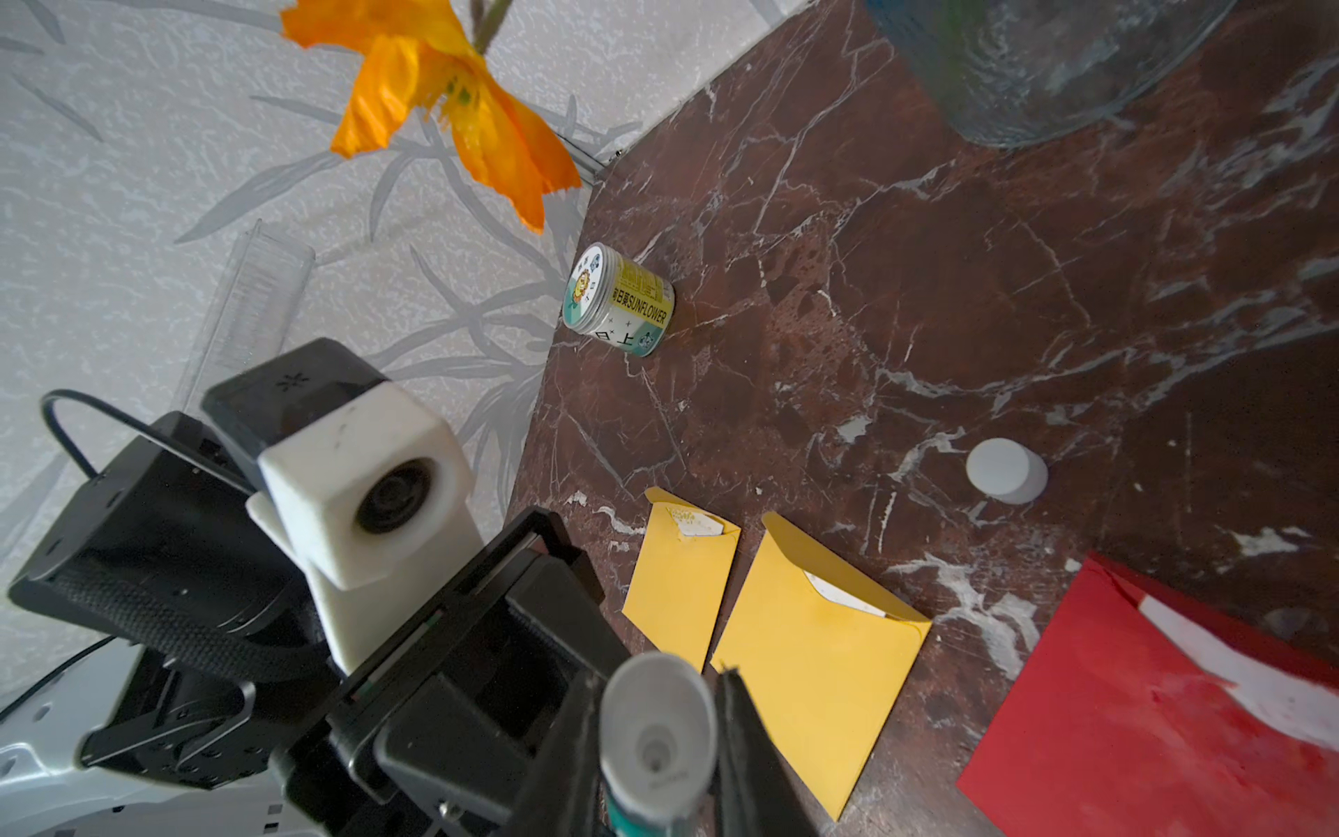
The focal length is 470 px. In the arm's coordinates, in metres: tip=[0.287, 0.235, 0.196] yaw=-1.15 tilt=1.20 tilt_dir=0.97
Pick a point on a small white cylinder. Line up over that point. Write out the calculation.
Small white cylinder: pixel (1006, 472)
Going straight down, the gripper lands at: (656, 690)
Offset right in the picture ~ 0.024 m
Offset up in the picture ~ 0.076 m
Picture right, in the arm's axes = (cos(yaw), sin(yaw)) = (cos(-1.15), sin(-1.15)) = (0.408, -0.913)
Picture up, in the arm's axes = (-sin(yaw), cos(yaw)) = (0.913, 0.408)
Move = offset right * picture right + offset up * picture up = 0.024 * (0.408, -0.913) + 0.076 * (0.913, 0.408) = (0.079, 0.009) m
Goal = tip + move = (0.287, 0.235) + (0.079, 0.009) = (0.366, 0.244) m
Length of the move = sqrt(0.079**2 + 0.009**2) = 0.080 m
Lined up to begin with (within 0.02 m)? 0.080 >= 0.02, so no
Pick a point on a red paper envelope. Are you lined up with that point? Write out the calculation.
Red paper envelope: pixel (1164, 727)
Going straight down, the gripper lands at: (656, 690)
Offset right in the picture ~ 0.041 m
Offset up in the picture ~ -0.011 m
Picture right, in the arm's axes = (cos(yaw), sin(yaw)) = (cos(-1.15), sin(-1.15)) = (0.408, -0.913)
Picture up, in the arm's axes = (-sin(yaw), cos(yaw)) = (0.913, 0.408)
Move = offset right * picture right + offset up * picture up = 0.041 * (0.408, -0.913) + (-0.011) * (0.913, 0.408) = (0.007, -0.042) m
Goal = tip + move = (0.287, 0.235) + (0.007, -0.042) = (0.294, 0.193) m
Length of the move = sqrt(0.007**2 + (-0.042)**2) = 0.043 m
Lined up (within 0.02 m)? 0.043 >= 0.02, so no
